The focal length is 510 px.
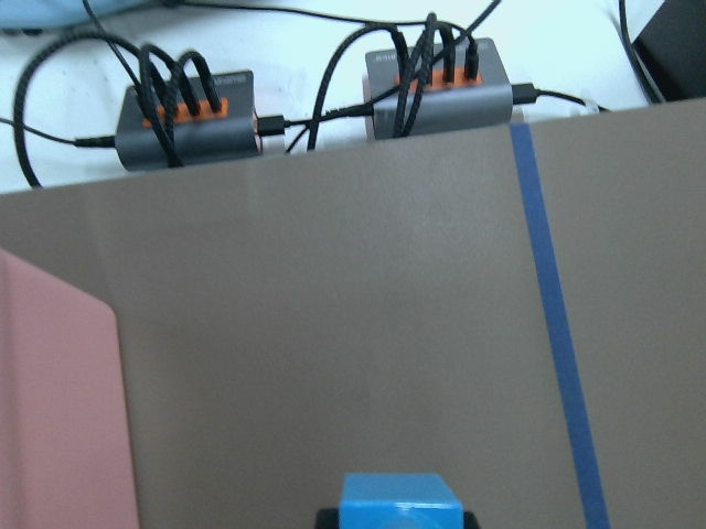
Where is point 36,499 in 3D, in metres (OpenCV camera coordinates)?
(-0.093, 0.070, 0.149)

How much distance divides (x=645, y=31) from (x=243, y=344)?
14.13 inches

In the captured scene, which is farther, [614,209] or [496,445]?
[614,209]

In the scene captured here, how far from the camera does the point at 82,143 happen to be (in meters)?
0.351

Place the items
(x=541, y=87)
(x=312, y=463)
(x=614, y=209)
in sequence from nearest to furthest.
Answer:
(x=312, y=463) < (x=614, y=209) < (x=541, y=87)

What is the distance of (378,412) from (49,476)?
5.10 inches

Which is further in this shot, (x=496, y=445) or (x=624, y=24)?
(x=624, y=24)

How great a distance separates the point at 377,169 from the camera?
258mm

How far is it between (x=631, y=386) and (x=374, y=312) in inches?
4.79

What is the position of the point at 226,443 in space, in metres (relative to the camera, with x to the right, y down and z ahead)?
(-0.058, 0.082, 0.231)

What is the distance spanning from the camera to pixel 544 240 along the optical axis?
248mm

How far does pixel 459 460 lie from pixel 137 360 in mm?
155

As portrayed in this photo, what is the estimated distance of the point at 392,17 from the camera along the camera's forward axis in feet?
1.315

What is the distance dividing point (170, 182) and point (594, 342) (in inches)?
8.64

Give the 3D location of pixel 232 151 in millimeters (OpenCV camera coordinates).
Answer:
(-83, -76, 346)

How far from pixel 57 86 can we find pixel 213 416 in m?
0.305

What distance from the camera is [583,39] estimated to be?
1.272ft

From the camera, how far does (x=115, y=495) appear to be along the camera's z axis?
0.665 feet

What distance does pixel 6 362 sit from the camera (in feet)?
0.481

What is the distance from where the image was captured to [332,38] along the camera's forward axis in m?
0.397

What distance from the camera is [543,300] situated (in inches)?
9.52

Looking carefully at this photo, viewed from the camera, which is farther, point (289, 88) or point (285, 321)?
point (289, 88)

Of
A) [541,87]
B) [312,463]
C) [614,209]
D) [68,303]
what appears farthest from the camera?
[541,87]
